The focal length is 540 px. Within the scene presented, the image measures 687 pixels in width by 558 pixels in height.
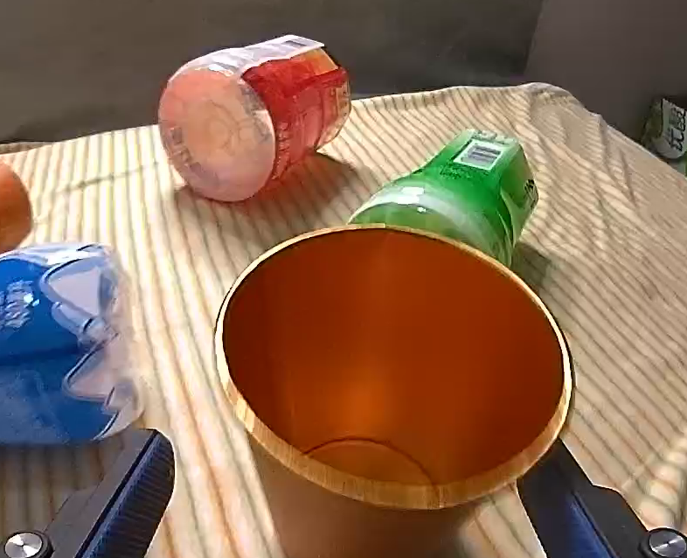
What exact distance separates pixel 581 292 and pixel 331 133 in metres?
0.172

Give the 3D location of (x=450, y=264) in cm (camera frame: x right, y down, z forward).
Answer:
(2.6, -0.4, 12.7)

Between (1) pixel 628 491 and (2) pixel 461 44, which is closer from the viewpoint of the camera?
(1) pixel 628 491

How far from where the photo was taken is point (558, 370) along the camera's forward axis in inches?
3.93

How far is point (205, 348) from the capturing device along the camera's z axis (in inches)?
8.22

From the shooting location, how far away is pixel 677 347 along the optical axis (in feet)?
0.748

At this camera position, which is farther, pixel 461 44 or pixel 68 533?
pixel 461 44

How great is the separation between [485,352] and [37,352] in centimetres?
11.9

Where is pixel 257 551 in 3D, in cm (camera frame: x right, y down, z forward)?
(-2.6, 8.1, 14.4)

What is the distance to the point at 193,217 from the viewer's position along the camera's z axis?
0.283 m

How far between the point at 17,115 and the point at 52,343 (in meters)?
0.333

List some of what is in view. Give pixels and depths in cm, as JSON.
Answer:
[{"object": "orange cup", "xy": [392, 402], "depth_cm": 15.1}, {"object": "red bottle", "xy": [260, 118], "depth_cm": 25.4}, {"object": "green bottle", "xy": [457, 197], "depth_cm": 19.3}]

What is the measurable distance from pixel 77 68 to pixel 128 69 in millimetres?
43

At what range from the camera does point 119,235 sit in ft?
0.871

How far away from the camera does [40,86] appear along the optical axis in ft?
1.190

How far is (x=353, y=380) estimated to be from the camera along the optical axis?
14.7 centimetres

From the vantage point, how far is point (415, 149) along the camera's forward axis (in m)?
0.374

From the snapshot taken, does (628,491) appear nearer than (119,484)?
No
